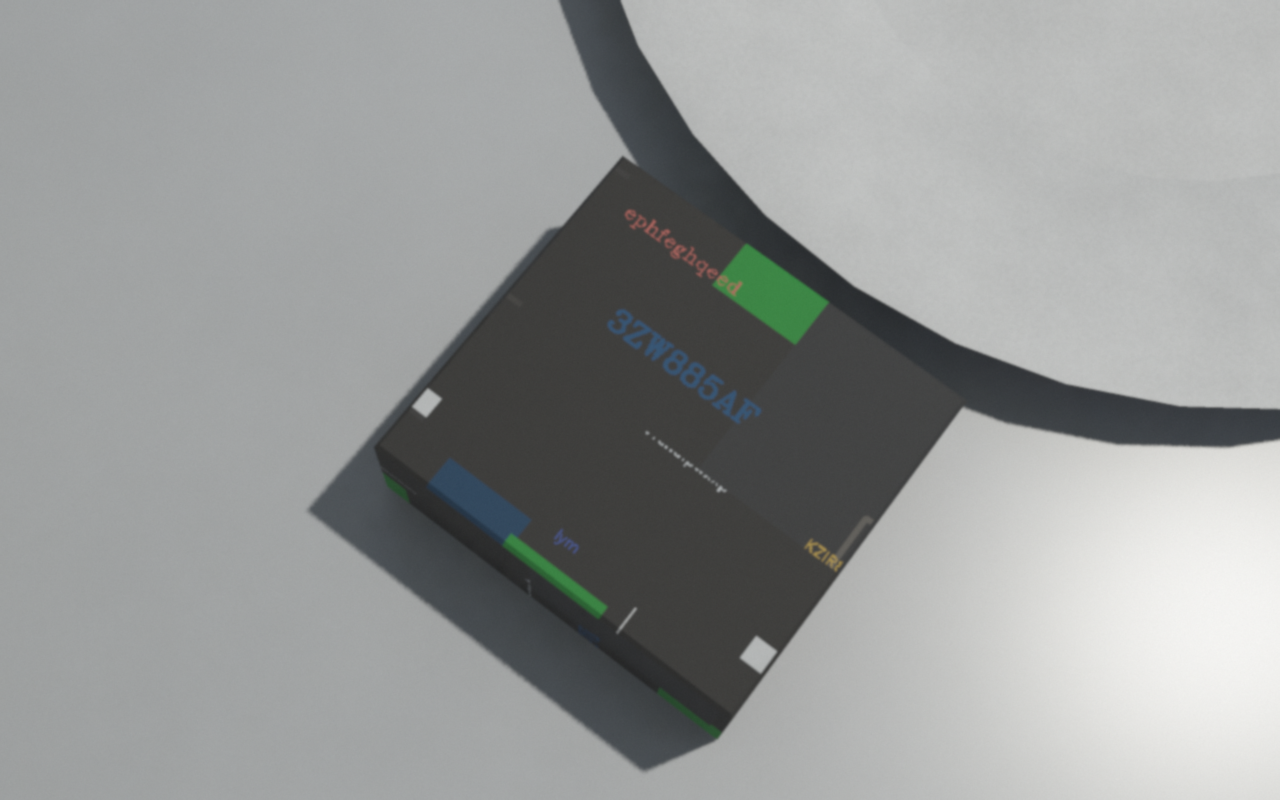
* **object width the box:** 3.0 inches
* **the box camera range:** 11.8 inches
